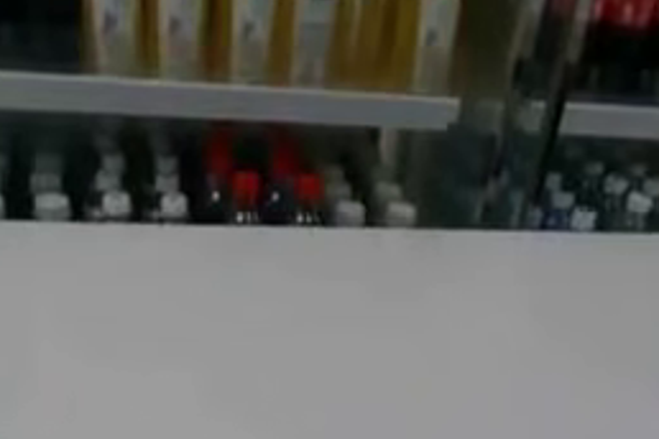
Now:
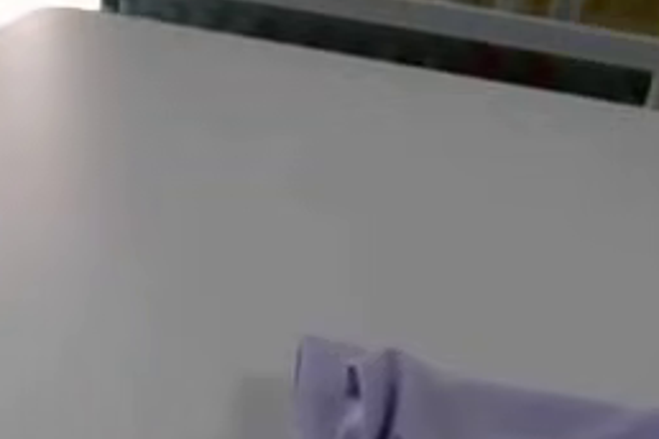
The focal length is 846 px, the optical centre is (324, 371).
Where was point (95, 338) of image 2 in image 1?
out of view
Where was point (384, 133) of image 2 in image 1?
[266, 361]
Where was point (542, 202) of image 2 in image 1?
[508, 430]
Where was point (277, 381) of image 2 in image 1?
out of view
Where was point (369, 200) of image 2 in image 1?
out of view
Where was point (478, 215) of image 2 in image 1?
out of view
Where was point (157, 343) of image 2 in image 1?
out of view
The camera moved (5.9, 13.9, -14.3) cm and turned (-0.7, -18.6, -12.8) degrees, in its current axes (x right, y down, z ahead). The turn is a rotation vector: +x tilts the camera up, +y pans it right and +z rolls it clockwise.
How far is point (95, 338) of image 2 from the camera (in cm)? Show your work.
Match in image 1: out of view, so can't triangulate
Depth by eye: about 31.3 cm
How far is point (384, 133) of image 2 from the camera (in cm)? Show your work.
Match in image 1: (266, 361)
Lens distortion: small
Corrected for the turn = (266, 361) rotated by (0.7, 18.6, 12.8) degrees = (548, 369)
Disparity in y = 369 - 133 = 236 px
Pixels from centre = 369 - 371 = -2 px
Depth = (focal length * move down - pixels from centre * move ahead) / disparity = (846 * 13.9 - (-2) * (-14.3)) / 236 = (11759.4 - 28.6) / 236 = 11730.8 / 236 = 49.7 cm
